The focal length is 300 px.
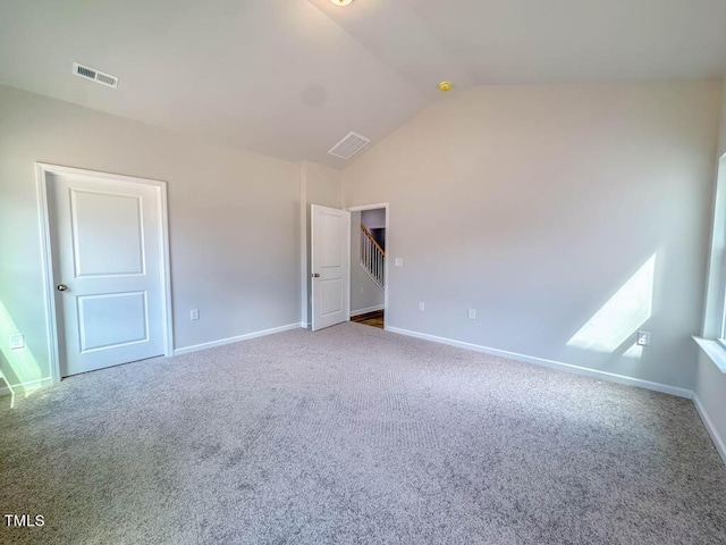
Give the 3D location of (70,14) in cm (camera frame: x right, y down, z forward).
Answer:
(-201, -177, 205)

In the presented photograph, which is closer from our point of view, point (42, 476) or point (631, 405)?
point (42, 476)

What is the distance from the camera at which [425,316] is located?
4.23 metres

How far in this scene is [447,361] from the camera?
3.42 metres

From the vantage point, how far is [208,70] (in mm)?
2695

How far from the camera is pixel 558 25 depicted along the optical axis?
219 cm

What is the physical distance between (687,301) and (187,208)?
16.6ft

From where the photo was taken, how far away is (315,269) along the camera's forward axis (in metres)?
4.58

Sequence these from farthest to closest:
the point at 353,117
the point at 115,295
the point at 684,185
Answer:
1. the point at 353,117
2. the point at 115,295
3. the point at 684,185

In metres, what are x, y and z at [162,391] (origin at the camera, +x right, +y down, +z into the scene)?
(-1.79, 1.06, 2.67)

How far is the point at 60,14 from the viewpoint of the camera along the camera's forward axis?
2.04 meters

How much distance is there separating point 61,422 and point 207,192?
2.56 m

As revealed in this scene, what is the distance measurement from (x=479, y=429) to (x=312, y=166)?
404cm

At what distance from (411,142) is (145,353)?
4245mm

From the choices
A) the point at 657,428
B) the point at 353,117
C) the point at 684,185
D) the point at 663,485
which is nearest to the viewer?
the point at 663,485

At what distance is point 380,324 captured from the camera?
5090 mm

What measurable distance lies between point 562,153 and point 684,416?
2.49 metres

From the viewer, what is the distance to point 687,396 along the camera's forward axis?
261cm

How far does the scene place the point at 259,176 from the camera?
4.13 m

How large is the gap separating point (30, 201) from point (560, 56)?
15.6ft

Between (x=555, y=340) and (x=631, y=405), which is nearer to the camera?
(x=631, y=405)

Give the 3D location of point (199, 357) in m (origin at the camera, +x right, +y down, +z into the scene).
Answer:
(-1.91, 0.98, 3.47)

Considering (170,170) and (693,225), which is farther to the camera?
(170,170)
